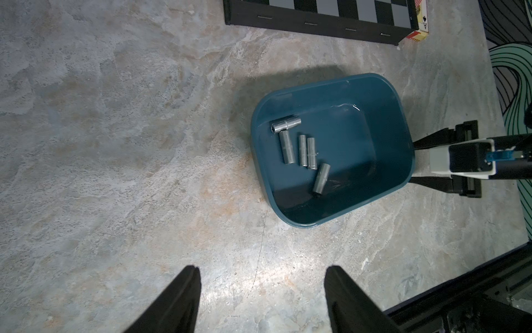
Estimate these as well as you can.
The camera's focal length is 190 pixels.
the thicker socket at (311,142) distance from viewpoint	29.7 centimeters
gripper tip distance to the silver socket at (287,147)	21.0 centimeters
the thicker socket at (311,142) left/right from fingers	Right 7.7 centimeters
